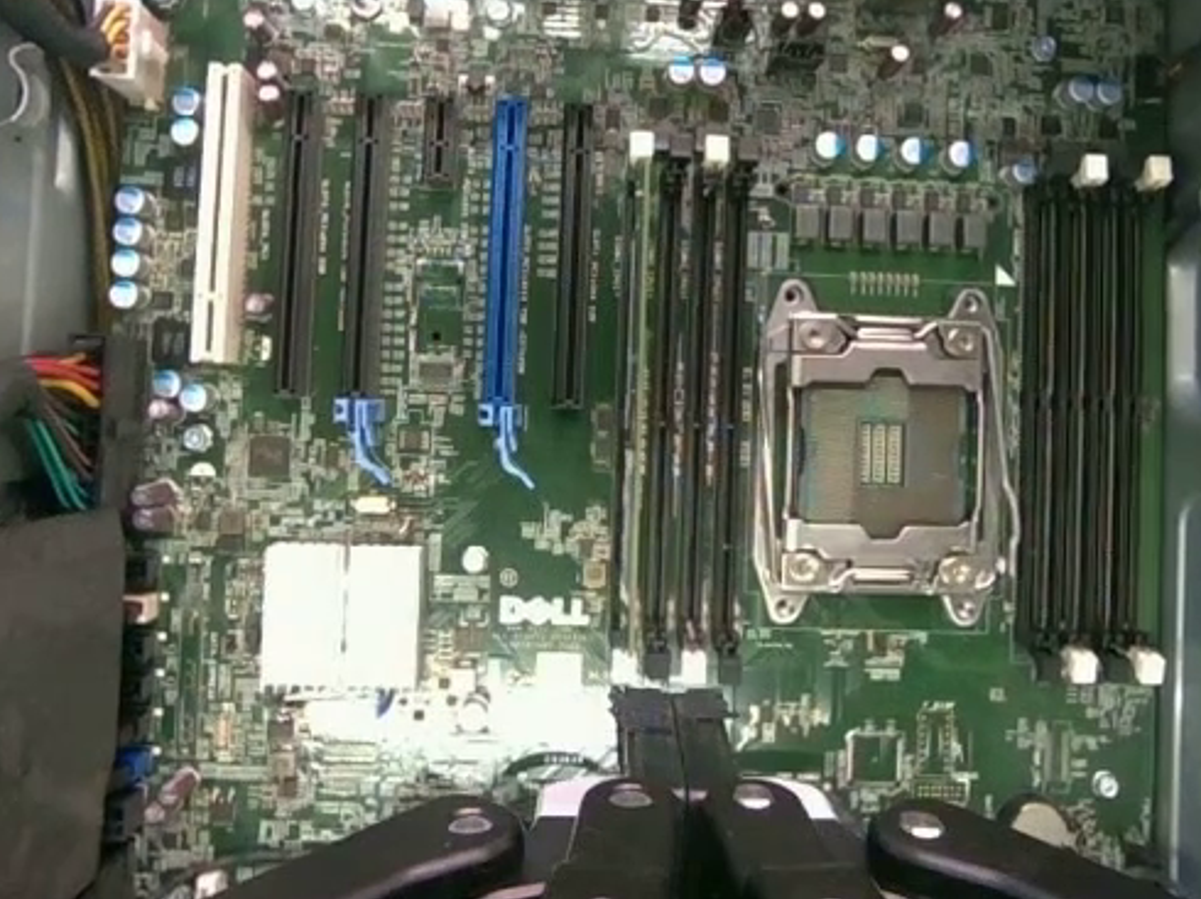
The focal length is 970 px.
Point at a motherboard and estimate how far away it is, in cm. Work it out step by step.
Position in the image: (643, 327)
Endpoints: (150, 413), (1158, 413)
Apparent span = 1158 - 150 = 1008 px
Real span: about 30.5 cm
Distance from the camera = focal length * real span / apparent span = 970 * 30.5 / 1008 = 29.4 cm
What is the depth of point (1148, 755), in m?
0.30
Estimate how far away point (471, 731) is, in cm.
28.8
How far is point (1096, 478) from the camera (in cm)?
29.8
